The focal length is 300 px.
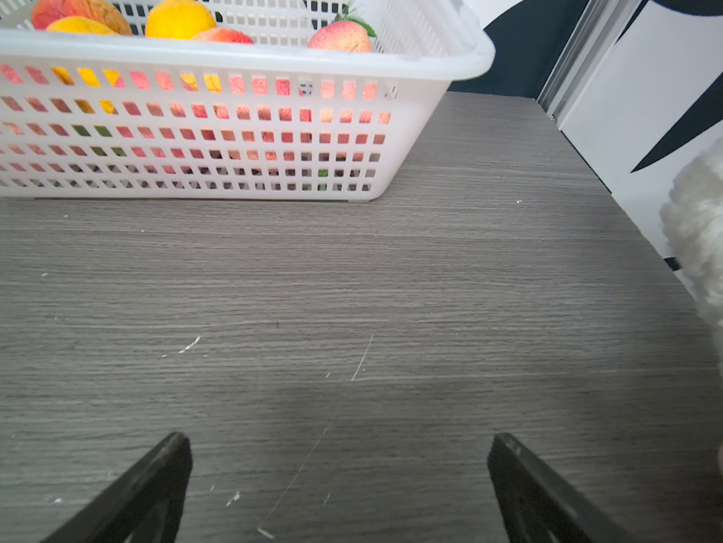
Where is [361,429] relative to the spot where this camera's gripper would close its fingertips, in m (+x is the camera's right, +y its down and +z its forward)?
(0.003, 0.017, 0.046)

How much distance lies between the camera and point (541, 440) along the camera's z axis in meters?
0.150

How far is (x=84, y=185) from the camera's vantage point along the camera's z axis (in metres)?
0.190

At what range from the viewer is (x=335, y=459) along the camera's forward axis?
0.133m

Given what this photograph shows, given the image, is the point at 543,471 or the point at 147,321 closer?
the point at 543,471

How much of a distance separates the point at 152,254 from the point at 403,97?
17.1 cm

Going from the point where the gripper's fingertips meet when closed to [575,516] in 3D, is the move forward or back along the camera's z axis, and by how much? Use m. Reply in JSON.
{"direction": "back", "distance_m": 0.035}

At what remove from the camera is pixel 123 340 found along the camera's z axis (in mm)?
151

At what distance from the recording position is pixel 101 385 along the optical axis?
138mm

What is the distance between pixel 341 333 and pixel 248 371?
0.051 metres

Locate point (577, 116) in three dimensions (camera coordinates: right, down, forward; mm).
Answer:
(283, -189, 414)

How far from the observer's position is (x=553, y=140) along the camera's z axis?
33.8cm

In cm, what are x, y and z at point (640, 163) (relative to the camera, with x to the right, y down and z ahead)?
(29.8, -10.8, 34.0)

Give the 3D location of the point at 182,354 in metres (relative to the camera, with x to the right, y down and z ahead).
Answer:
(-0.092, 0.040, 0.151)

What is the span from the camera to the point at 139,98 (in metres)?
0.147

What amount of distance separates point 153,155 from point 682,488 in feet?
1.040

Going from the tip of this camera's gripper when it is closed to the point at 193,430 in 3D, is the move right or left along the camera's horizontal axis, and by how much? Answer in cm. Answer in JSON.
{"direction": "left", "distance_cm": 7.3}

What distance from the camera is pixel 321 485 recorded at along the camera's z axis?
0.127 meters

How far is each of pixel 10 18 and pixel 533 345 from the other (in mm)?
368

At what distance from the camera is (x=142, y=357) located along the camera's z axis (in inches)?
5.82

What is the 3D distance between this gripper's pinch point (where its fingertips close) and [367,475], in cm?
4.8

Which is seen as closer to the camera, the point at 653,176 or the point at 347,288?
the point at 347,288

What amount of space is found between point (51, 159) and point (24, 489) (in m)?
0.161

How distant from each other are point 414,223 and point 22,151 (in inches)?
9.55

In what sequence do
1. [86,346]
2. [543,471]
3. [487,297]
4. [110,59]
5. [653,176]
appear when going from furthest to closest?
[653,176], [487,297], [86,346], [110,59], [543,471]

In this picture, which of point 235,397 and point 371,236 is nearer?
point 235,397

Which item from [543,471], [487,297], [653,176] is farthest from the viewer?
[653,176]
